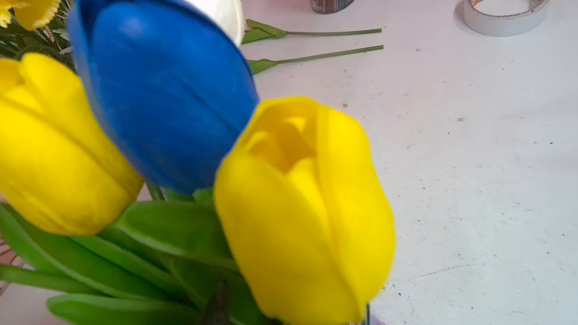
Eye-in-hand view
Prompt: please estimate depth for the blue tulip seen at (166, 75)
[mm] A rough figure will do.
Response: 57 mm

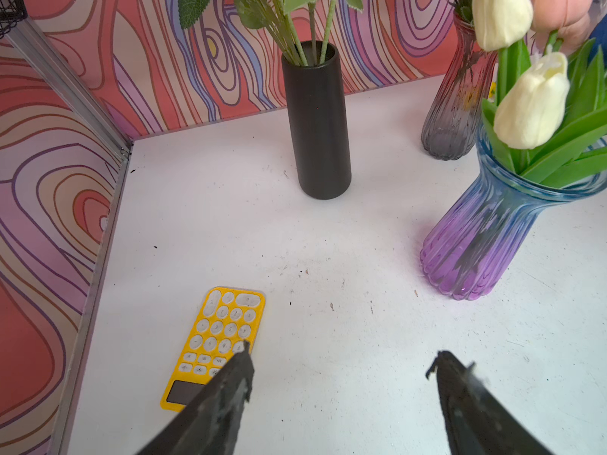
Prompt: please estimate depth for the black vase seen at (315, 86)
[mm] A rough figure will do.
Response: 307 mm

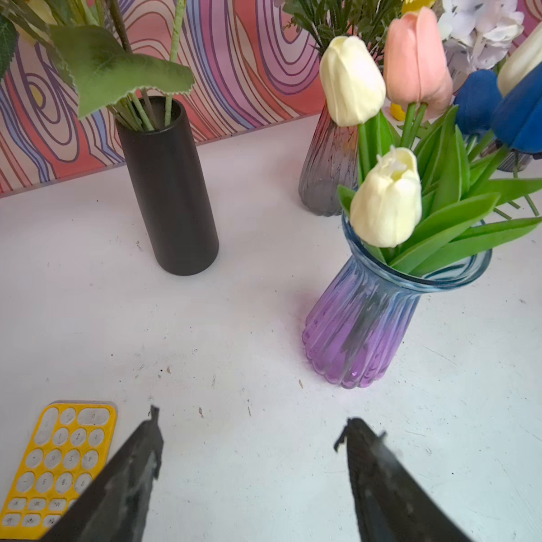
Prompt: please estimate depth for the purple vase seen at (358, 320)
[mm] A rough figure will do.
Response: 270 mm

